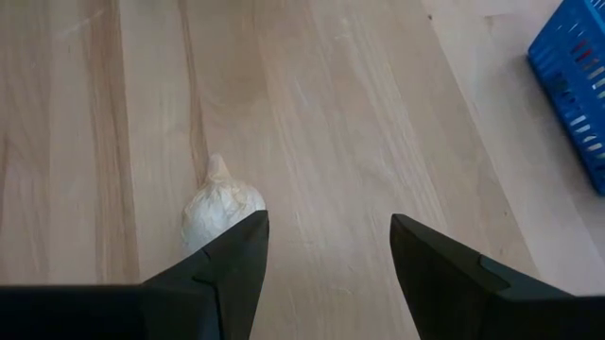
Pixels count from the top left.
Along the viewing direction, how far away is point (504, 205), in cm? About 20.3 cm.
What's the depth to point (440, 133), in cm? About 21.5 cm.
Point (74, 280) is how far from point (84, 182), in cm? About 5.6 cm.
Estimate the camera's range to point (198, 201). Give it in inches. About 5.8 in.
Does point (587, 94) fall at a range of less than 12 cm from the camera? No.
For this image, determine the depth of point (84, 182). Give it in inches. About 7.3 in.
